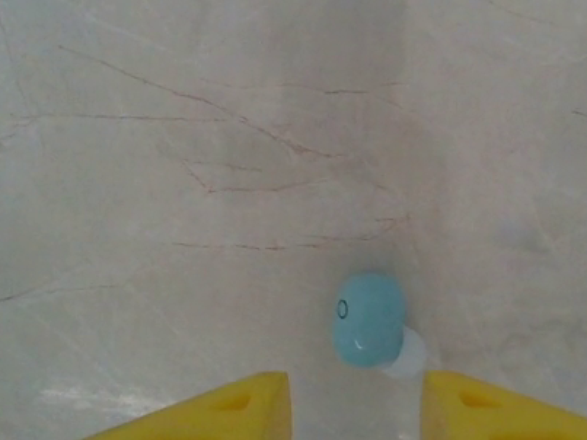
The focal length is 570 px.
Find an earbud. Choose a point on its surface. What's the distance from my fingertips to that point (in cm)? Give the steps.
Where the fingertips would meet: pixel (354, 401), depth ~ 9.3 cm
Earbud: pixel (369, 319), depth ~ 12.2 cm
Ahead = object depth - fingertip depth = 12.2 - 9.3 = 2.9 cm
Right of the fingertips ~ 0.4 cm
Down from the fingertips ~ -0.6 cm
Straight-line distance = sqrt(ahead**2 + right**2 + down**2) = sqrt(2.9**2 + 0.4**2 + (-0.6)**2) = 3.0 cm
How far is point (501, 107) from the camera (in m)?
0.124
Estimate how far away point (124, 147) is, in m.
0.125
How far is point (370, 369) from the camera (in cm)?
14.0
